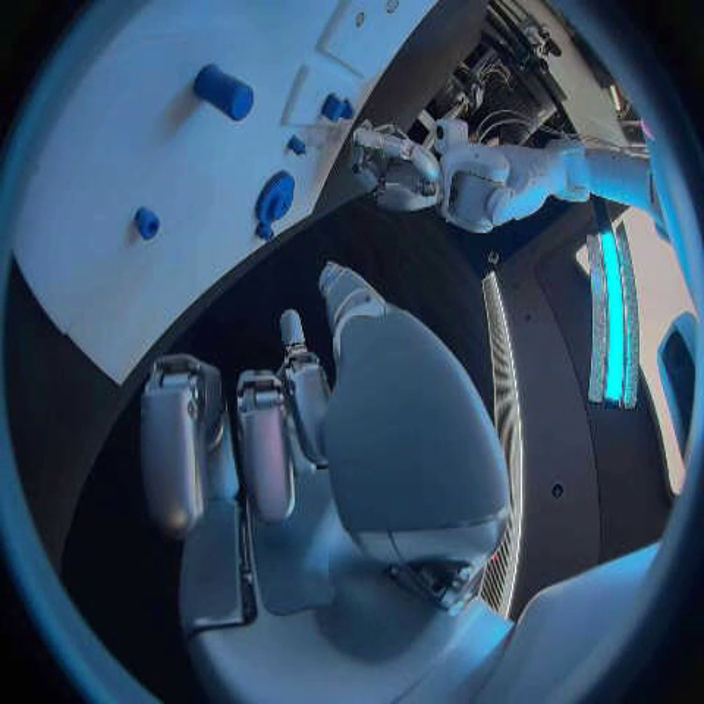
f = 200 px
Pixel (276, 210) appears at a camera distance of 21.5 cm.
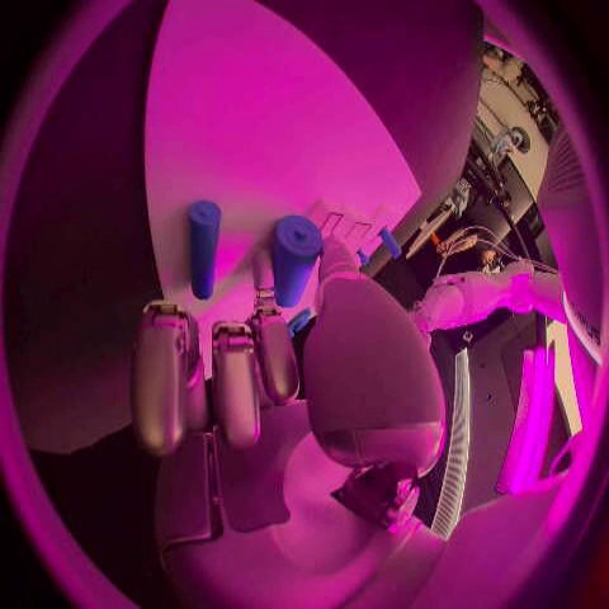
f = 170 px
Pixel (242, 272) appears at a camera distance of 13.4 cm.
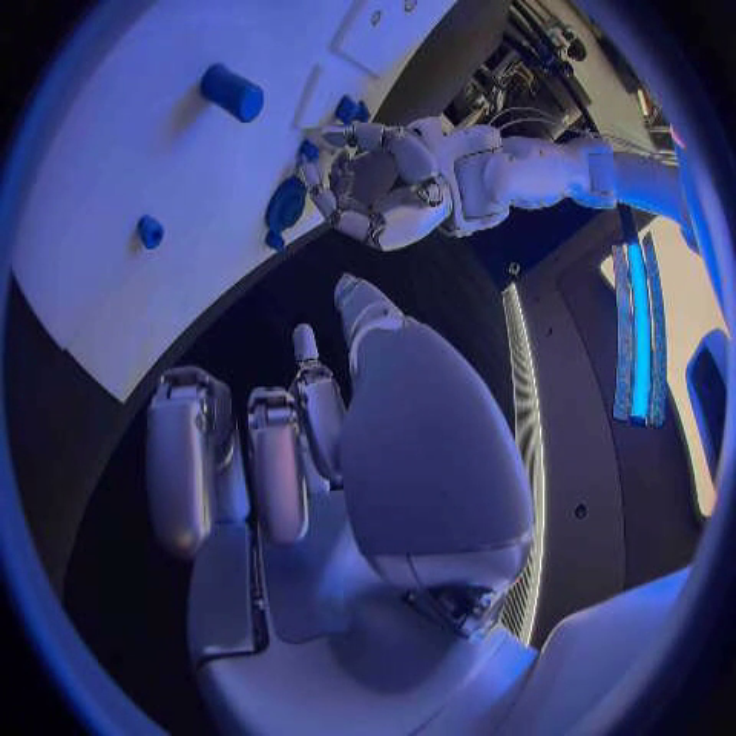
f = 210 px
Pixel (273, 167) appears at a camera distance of 15.5 cm.
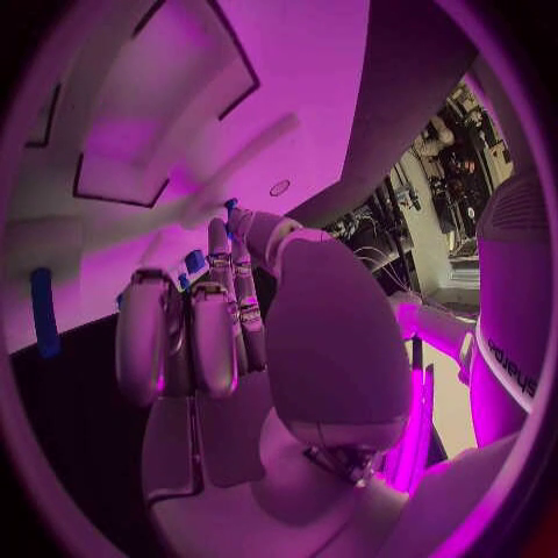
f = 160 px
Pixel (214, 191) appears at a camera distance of 10.5 cm.
